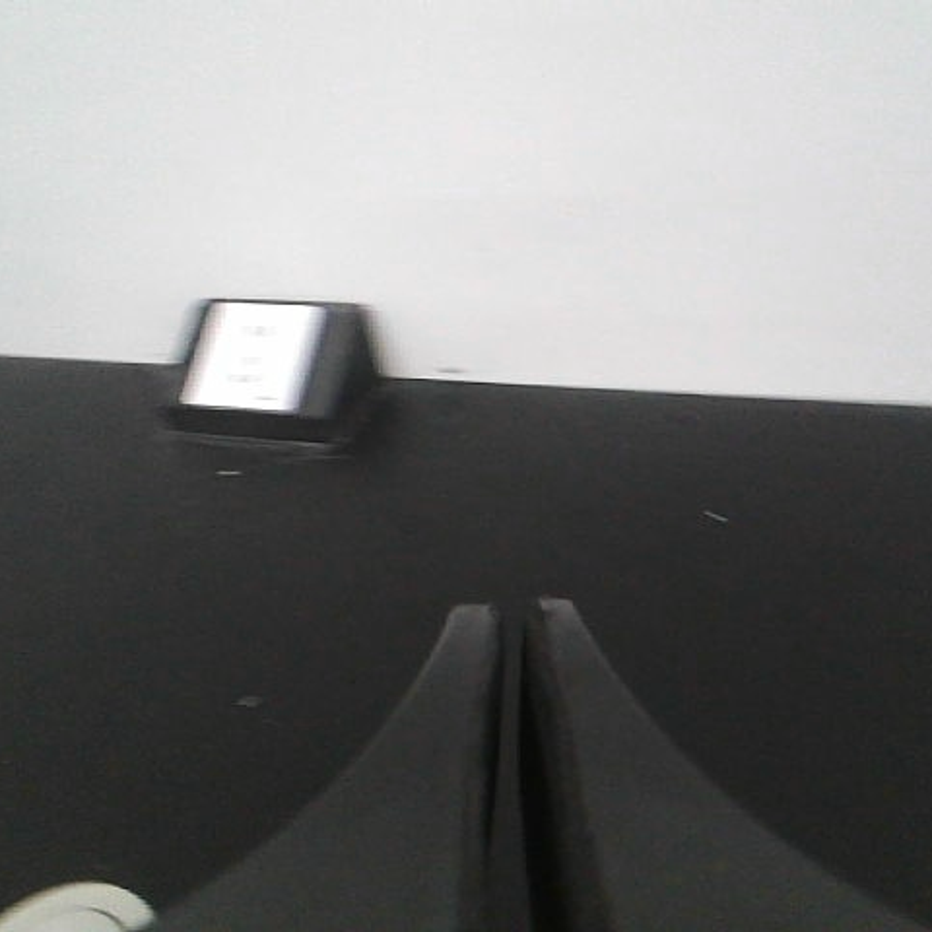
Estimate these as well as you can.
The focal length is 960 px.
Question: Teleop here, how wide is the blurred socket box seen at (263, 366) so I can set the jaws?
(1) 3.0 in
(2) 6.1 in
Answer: 2

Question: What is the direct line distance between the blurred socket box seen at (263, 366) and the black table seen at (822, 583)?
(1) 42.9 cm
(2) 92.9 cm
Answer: 1

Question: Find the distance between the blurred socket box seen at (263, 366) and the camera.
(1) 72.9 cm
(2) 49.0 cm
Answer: 1

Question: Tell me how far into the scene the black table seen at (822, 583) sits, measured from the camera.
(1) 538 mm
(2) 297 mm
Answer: 1

